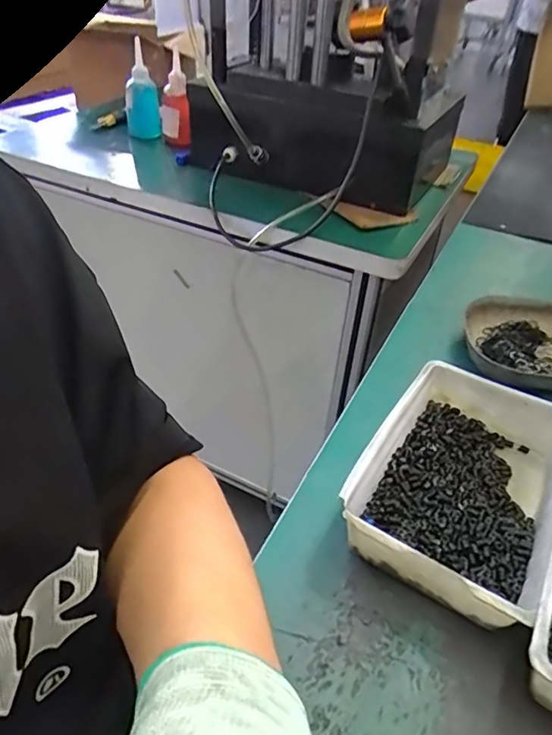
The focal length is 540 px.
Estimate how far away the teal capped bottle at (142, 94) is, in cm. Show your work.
Opposite edges: (137, 35), (146, 140)
Real size ≈ 19.8 cm
Size in the image = √((146 - 137)² + (140 - 35)²) = 105 px
Distance = focal length × real size / size in the image = 540 × 19.8 / 105 = 101.8 cm
